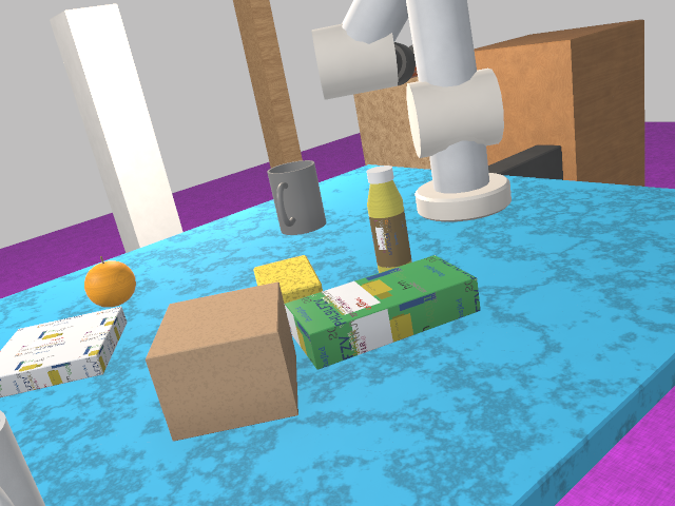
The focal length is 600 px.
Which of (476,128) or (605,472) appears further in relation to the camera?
(605,472)

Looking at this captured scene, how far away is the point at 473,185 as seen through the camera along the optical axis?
0.867 meters

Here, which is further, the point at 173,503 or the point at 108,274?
the point at 108,274

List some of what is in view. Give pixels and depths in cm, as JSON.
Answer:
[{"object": "box", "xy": [60, 351], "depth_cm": 63.6}, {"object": "bottle", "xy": [387, 219], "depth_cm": 68.6}, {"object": "mug", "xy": [296, 197], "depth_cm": 91.9}]

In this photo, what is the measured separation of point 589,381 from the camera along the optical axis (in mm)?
462

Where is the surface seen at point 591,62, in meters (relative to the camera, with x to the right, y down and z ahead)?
(0.773, -0.580, 1.823)

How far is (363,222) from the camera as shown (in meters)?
0.936

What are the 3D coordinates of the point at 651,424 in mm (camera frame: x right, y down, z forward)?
(808, 441, 1540)

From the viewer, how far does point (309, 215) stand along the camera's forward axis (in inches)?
36.74

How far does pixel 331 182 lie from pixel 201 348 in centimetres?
79.8

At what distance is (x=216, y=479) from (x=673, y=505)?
1247mm

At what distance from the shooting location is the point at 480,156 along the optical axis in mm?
861

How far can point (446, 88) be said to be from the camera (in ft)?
2.703

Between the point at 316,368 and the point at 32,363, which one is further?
the point at 32,363

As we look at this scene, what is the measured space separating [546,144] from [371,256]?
4.390 ft

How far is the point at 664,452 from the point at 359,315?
4.095ft

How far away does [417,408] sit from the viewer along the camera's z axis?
1.540 feet

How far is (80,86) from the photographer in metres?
2.508
